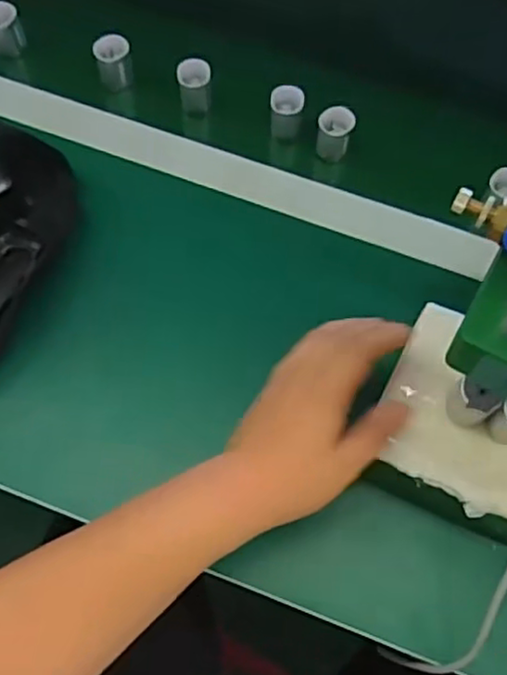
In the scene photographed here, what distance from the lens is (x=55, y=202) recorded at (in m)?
0.55

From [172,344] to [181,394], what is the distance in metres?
0.04

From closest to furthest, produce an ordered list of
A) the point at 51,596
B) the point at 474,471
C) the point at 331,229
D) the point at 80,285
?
the point at 51,596
the point at 474,471
the point at 80,285
the point at 331,229

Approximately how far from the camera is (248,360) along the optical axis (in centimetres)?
60.1

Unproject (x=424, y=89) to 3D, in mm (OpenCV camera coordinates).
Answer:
(195, -281, 785)

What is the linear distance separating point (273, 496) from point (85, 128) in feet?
1.29

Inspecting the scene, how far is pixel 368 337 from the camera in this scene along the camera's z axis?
0.42 metres

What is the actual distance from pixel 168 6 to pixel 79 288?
0.43 m

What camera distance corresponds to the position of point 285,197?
604mm

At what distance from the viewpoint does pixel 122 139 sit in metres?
0.61

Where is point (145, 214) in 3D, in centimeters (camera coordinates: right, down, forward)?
(-9.0, -10.1, 56.7)

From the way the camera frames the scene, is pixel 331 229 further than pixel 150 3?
No

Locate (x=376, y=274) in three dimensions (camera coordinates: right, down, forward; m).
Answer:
(0.111, -0.055, 0.604)

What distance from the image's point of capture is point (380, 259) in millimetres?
602

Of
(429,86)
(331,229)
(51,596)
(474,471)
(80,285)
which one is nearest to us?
(51,596)

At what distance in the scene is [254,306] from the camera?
1.960 ft

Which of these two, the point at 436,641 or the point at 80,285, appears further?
the point at 80,285

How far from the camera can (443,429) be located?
0.44m

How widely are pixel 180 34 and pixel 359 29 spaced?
0.677 feet

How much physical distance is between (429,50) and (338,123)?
247mm

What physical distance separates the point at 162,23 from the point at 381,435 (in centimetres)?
60.6

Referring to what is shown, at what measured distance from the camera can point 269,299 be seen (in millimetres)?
599
